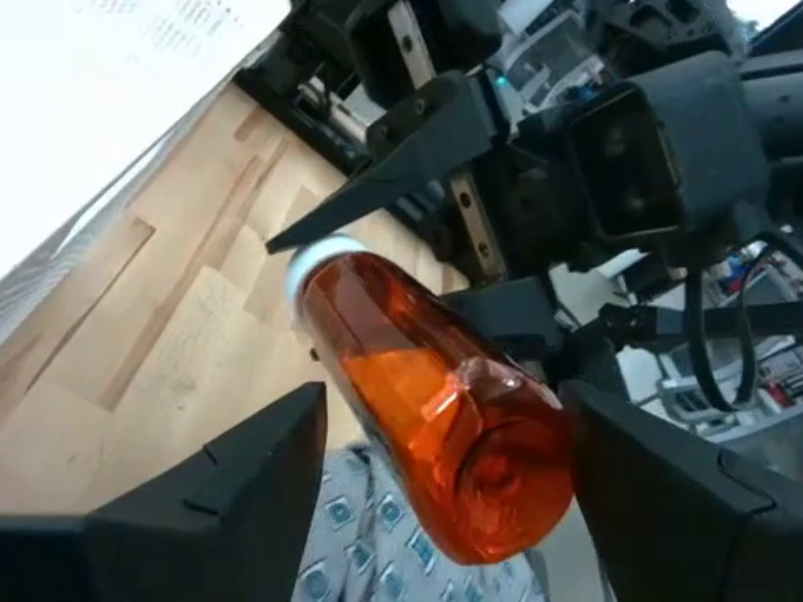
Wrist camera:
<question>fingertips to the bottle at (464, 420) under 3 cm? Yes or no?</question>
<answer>yes</answer>
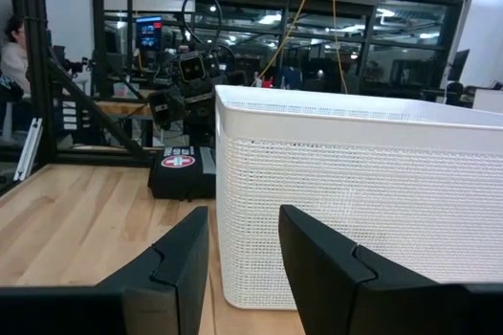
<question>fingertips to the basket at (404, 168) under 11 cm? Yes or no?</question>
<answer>no</answer>
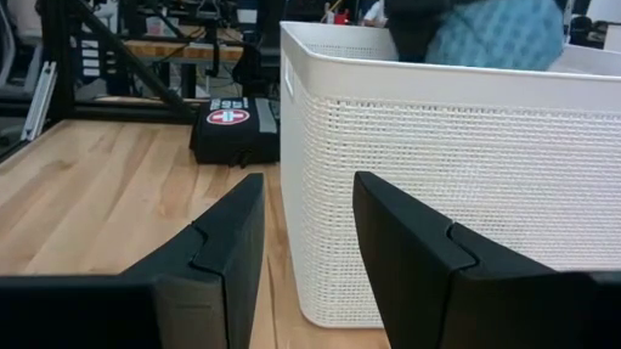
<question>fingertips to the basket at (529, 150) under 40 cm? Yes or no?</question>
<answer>yes</answer>
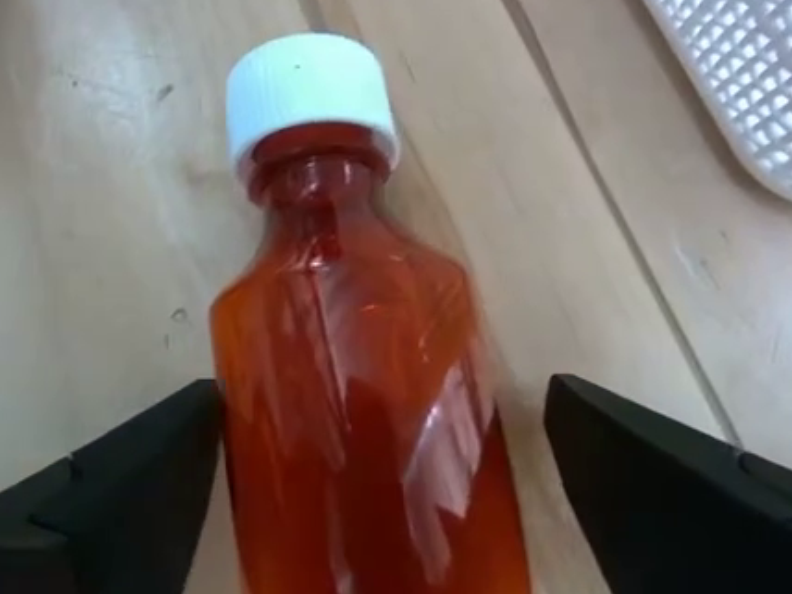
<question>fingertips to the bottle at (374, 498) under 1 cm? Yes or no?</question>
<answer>no</answer>
